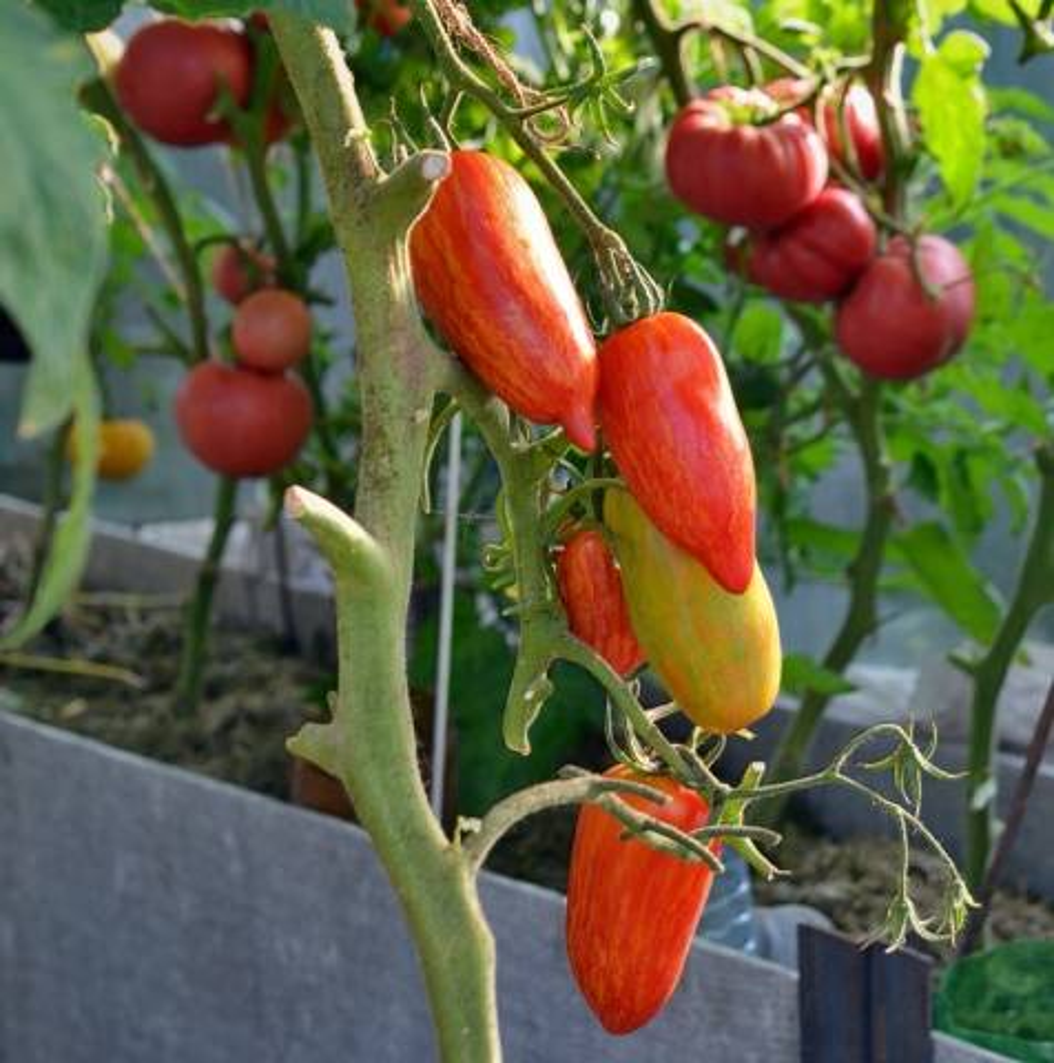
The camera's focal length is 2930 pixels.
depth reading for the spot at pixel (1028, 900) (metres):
1.6
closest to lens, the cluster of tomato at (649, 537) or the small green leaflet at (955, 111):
cluster of tomato
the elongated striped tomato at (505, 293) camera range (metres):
0.9
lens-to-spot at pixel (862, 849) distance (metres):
1.6
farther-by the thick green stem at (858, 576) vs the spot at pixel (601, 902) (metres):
0.6
